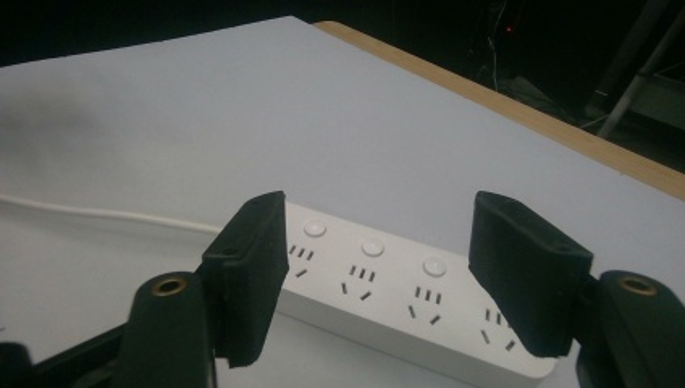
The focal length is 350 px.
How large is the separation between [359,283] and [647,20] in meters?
1.759

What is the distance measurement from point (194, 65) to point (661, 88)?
62.77 inches

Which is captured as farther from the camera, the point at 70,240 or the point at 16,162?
the point at 16,162

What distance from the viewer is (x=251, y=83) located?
464 mm

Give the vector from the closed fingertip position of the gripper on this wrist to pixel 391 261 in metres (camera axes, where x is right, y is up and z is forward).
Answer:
(0.023, -0.037, 0.115)

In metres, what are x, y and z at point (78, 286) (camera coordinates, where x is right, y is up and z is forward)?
(-0.175, -0.062, 0.231)

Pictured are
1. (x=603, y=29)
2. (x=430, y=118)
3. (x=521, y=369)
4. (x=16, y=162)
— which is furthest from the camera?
(x=603, y=29)

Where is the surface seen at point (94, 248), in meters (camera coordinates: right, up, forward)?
(-0.181, -0.040, 0.255)

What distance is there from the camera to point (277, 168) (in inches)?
13.27

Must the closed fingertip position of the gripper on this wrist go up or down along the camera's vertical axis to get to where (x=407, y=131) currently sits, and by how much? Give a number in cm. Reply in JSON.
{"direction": "up", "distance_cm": 7.7}

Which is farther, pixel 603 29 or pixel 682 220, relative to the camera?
pixel 603 29

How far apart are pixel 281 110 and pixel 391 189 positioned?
17.7 centimetres

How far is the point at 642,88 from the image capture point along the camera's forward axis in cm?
132.5

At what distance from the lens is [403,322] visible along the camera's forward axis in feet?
0.644

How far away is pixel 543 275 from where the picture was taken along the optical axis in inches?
2.83

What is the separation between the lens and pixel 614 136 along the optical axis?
1503mm

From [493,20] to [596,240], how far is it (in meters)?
1.778

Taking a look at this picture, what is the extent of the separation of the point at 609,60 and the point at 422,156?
162.3 cm

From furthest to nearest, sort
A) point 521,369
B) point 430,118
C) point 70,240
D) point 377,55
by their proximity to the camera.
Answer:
1. point 377,55
2. point 430,118
3. point 70,240
4. point 521,369

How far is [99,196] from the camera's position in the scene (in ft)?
0.961

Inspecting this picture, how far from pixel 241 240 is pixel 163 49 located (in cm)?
56.5

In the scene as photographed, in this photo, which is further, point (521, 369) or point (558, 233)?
point (521, 369)

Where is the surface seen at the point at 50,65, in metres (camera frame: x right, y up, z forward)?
(-0.386, 0.170, 0.462)

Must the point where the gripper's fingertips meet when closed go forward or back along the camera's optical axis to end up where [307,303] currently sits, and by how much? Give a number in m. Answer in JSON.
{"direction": "forward", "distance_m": 0.096}

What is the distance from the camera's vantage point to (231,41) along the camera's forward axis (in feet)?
1.873

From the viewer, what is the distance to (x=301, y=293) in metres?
0.206

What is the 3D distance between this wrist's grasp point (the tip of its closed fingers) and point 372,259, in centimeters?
12.1
